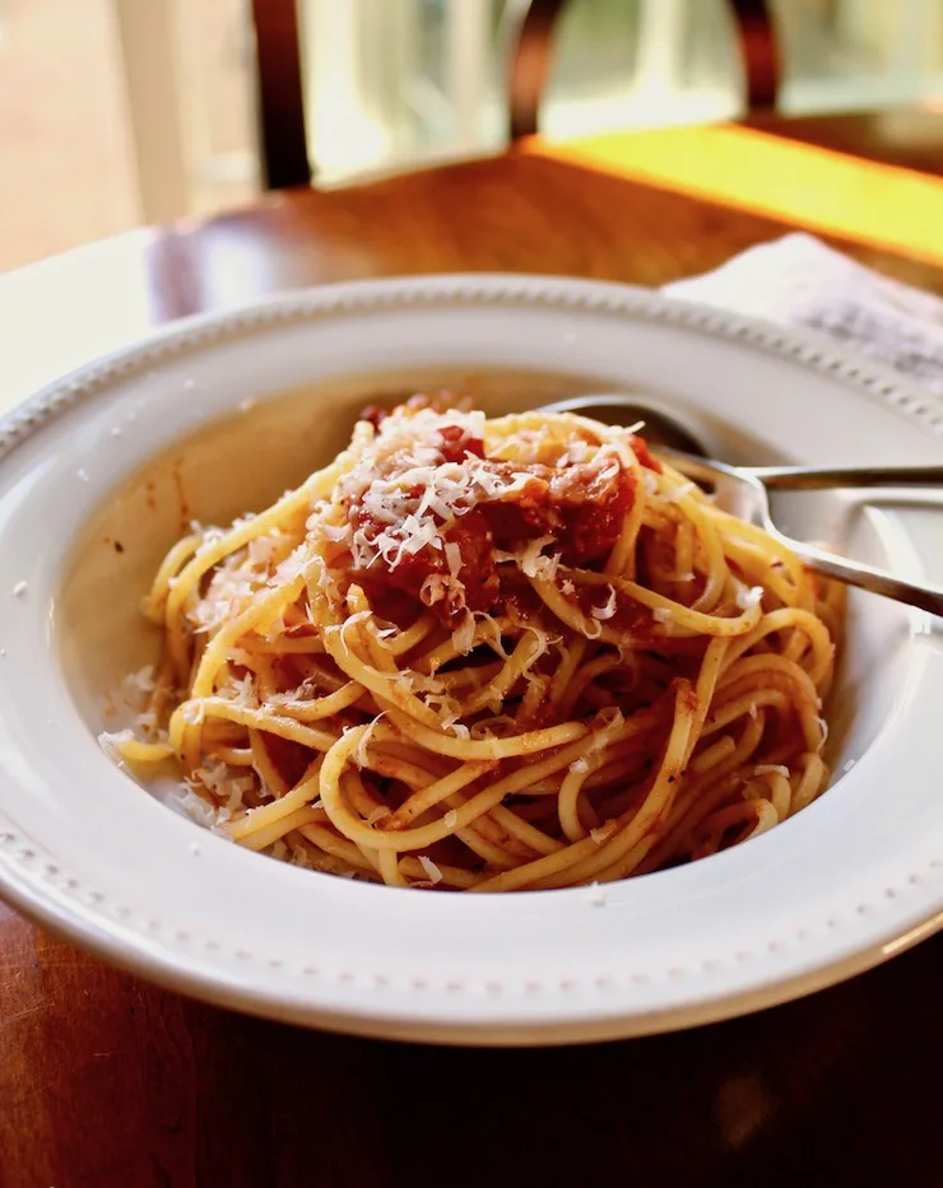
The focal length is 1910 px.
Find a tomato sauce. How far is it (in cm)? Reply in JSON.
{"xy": [510, 529], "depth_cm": 39.5}
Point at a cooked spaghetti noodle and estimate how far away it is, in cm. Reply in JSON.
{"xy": [488, 660], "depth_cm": 40.5}
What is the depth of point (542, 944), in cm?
31.1
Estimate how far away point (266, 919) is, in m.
0.31
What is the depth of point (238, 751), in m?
0.40
